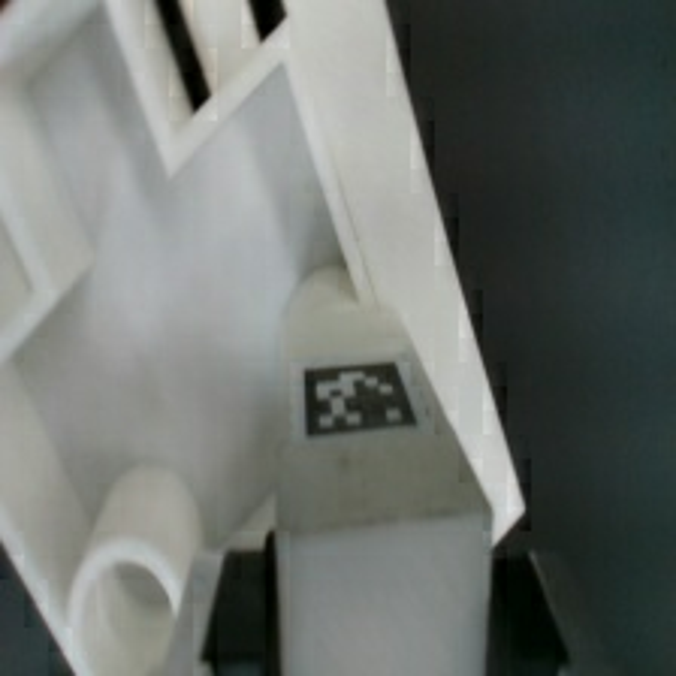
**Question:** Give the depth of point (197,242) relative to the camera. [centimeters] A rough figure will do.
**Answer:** 15 centimetres

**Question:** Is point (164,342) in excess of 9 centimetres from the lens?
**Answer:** yes

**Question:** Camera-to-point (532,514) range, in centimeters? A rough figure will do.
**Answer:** 18 centimetres

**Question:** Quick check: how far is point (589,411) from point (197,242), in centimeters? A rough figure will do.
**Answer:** 14 centimetres

